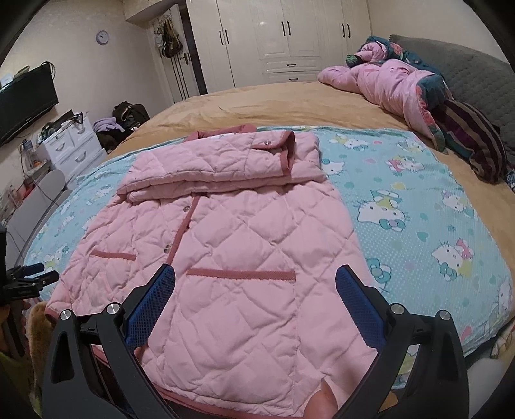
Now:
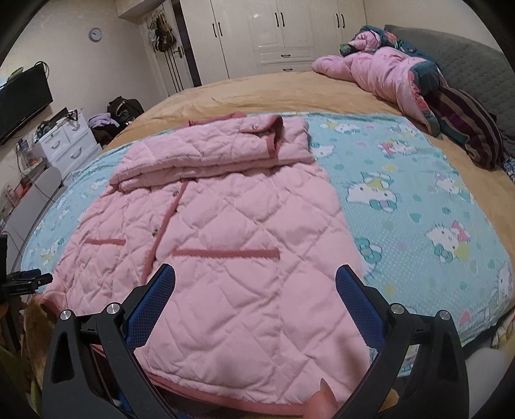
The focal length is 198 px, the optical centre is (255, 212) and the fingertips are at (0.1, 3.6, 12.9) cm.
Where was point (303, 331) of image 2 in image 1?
[320, 350]
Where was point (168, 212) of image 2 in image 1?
[180, 228]
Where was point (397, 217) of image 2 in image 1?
[405, 236]
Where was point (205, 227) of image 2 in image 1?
[220, 246]
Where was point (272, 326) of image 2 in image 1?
[290, 346]
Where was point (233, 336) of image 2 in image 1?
[252, 356]
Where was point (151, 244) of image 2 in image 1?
[163, 261]
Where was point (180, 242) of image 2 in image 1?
[194, 261]
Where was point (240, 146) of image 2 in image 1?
[253, 162]
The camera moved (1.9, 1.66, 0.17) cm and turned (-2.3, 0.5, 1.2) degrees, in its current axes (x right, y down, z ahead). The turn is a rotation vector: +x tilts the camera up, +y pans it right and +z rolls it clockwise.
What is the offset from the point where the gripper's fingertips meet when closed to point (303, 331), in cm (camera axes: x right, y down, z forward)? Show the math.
Same point in image 1: (320, 350)
Lens distortion: too large to triangulate
Estimated depth ~ 14.7 cm
Right of the camera ~ 4.1 cm
Down from the camera ~ 10.4 cm
Offset = (right, down, depth) - fingertips = (4.1, 10.4, 14.7) - (0.1, 3.6, 12.9) = (4.0, 6.8, 1.8) cm
Between the fingers? no
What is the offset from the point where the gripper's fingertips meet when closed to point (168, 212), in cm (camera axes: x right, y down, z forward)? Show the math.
Same point in image 1: (180, 228)
Lens distortion: too large to triangulate
Estimated depth ~ 31.3 cm
Right of the camera ~ -14.9 cm
Down from the camera ~ 0.1 cm
Offset = (right, down, depth) - fingertips = (-14.9, 0.1, 31.3) - (0.1, 3.6, 12.9) = (-15.0, -3.5, 18.4) cm
Between the fingers? no
